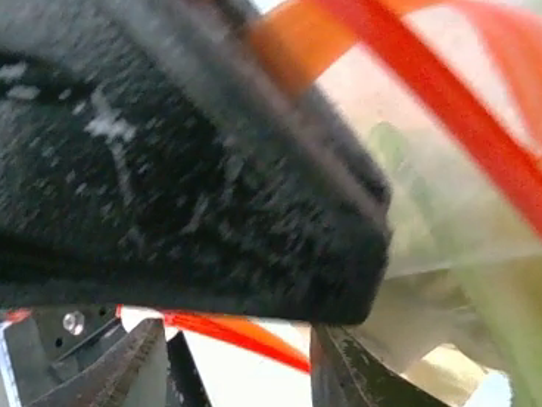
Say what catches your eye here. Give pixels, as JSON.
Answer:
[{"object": "zipper", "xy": [525, 154]}]

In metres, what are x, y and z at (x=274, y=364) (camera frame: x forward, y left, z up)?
(0.325, -0.002, -0.084)

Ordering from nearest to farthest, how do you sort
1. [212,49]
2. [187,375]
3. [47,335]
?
[212,49], [187,375], [47,335]

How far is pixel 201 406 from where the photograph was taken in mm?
341

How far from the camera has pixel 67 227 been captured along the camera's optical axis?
60mm

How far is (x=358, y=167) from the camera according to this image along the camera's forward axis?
6.4 centimetres

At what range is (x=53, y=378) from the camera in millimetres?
388

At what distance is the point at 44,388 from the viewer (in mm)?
389

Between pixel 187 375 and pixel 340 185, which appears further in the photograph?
pixel 187 375

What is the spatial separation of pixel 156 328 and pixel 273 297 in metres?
0.072

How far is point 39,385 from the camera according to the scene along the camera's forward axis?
393mm

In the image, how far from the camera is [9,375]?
0.409m

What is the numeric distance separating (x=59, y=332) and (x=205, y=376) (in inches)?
4.42

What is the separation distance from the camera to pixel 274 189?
0.058 meters

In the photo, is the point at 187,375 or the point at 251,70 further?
the point at 187,375

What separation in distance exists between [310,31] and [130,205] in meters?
0.023

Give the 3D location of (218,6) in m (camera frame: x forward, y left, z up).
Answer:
(0.055, 0.005, 0.017)
